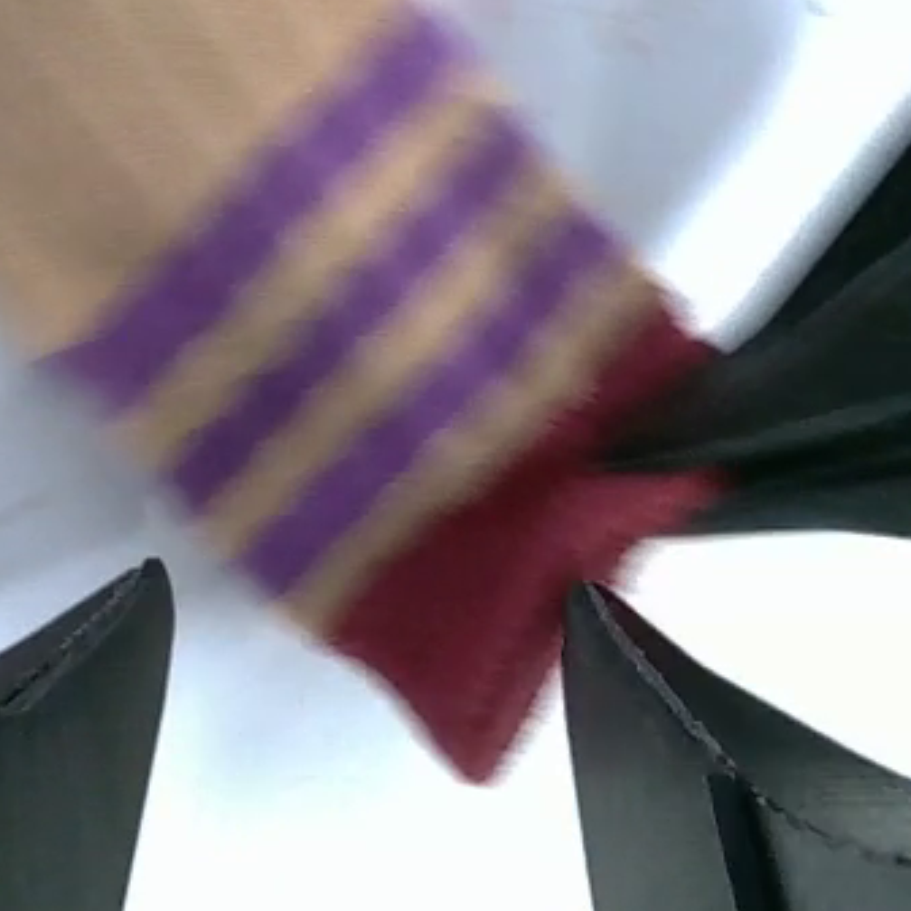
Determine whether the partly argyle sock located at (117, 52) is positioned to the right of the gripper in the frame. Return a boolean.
False
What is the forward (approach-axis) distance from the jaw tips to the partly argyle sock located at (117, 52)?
0.050 m more.
